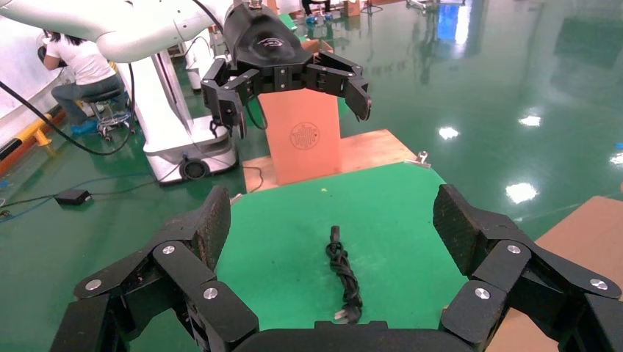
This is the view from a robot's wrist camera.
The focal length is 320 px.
Operator: What distance is the spot at (28, 299) from the camera at?
a: 6.6 cm
b: 13.8 cm
c: 29.1 cm
d: 61.4 cm
Robot: d
Operator: Check if the spot at (469, 149) is closer to camera than the spot at (421, 243).
a: Yes
b: No
Robot: b
Operator: What's the camera depth reading for the spot at (350, 223)?
a: 119.7 cm
b: 28.6 cm
c: 46.0 cm
d: 74.3 cm
Robot: d
Operator: camera to the spot at (376, 278) distance pls
a: 61.3 cm
b: 34.2 cm
c: 19.1 cm
Robot: a
Operator: Estimate depth: the spot at (130, 236).
a: 74.7 cm
b: 41.5 cm
Robot: a
Operator: How far away does the spot at (408, 196) sit from the point where this was shot?
a: 81.5 cm
b: 55.9 cm
Robot: a
Operator: If I drew a straight line from the spot at (421, 243) to the spot at (130, 236), how long would it be?
a: 44.4 cm
b: 66.2 cm
c: 29.7 cm
d: 19.9 cm
Robot: b
